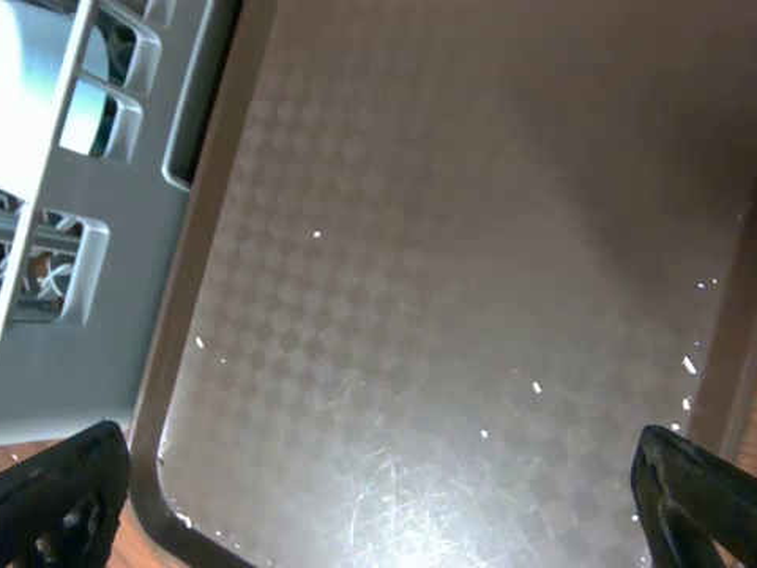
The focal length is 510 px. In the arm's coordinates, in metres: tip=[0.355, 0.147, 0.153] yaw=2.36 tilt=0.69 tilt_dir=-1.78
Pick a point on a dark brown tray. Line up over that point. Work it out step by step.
Dark brown tray: at (492, 215)
Going straight down, the gripper lands at: (516, 400)
Offset right in the image ~ -0.007 m
Offset up in the image ~ 0.088 m
Image right, in the arm's axes = (cos(yaw), sin(yaw)) = (cos(2.36), sin(2.36)) = (-0.710, 0.704)
Image up, in the arm's axes = (-sin(yaw), cos(yaw)) = (-0.704, -0.710)
Move = offset right * image right + offset up * image up = -0.007 * (-0.710, 0.704) + 0.088 * (-0.704, -0.710) = (-0.057, -0.067) m
Target = tip + move = (0.355, 0.147) + (-0.057, -0.067) = (0.298, 0.080) m
Length of the move = sqrt((-0.057)**2 + (-0.067)**2) = 0.088 m
Lined up before moving (within 0.02 m)? 0.088 >= 0.02, so no
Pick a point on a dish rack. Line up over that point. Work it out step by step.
Dish rack: at (33, 365)
Going straight down, the gripper lands at: (516, 400)
Offset right in the image ~ -0.233 m
Offset up in the image ~ 0.015 m
Image right, in the arm's axes = (cos(yaw), sin(yaw)) = (cos(2.36), sin(2.36)) = (-0.710, 0.704)
Image up, in the arm's axes = (-sin(yaw), cos(yaw)) = (-0.704, -0.710)
Move = offset right * image right + offset up * image up = -0.233 * (-0.710, 0.704) + 0.015 * (-0.704, -0.710) = (0.155, -0.175) m
Target = tip + move = (0.355, 0.147) + (0.155, -0.175) = (0.510, -0.028) m
Length of the move = sqrt(0.155**2 + (-0.175)**2) = 0.234 m
Lined up before moving (within 0.02 m)? 0.234 >= 0.02, so no
